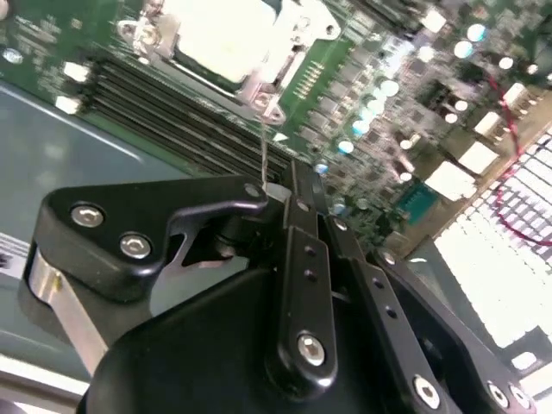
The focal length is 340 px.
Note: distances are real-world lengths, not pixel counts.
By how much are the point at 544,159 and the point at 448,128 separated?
2.15 inches

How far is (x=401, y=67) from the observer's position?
0.626 ft

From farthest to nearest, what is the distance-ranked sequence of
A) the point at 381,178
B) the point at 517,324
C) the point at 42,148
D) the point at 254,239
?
the point at 381,178 → the point at 42,148 → the point at 517,324 → the point at 254,239

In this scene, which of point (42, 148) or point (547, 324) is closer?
point (547, 324)

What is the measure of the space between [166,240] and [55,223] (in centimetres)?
2.2

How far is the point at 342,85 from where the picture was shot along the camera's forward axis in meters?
0.19

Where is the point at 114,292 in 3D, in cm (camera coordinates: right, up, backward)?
(-3.3, -1.8, -6.9)

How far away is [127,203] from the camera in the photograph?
0.08m

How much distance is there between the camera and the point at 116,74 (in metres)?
0.20

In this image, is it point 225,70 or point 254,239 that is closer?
point 254,239

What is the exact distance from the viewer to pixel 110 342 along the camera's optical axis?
0.205ft

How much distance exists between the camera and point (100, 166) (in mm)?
196

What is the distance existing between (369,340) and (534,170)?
150mm

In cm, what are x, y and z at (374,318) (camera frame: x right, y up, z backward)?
(2.3, -2.6, -7.8)

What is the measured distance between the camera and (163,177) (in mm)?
216

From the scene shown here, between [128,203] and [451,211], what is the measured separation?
186mm

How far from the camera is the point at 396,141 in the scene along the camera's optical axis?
0.699 ft

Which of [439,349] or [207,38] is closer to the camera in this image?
[439,349]

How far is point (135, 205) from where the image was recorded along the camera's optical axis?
82 mm

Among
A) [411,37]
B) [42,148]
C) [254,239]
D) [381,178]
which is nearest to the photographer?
[254,239]

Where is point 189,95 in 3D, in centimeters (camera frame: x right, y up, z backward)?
(-5.0, 6.4, -20.0)

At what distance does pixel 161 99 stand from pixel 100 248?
155mm

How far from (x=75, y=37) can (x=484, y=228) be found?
0.24 m
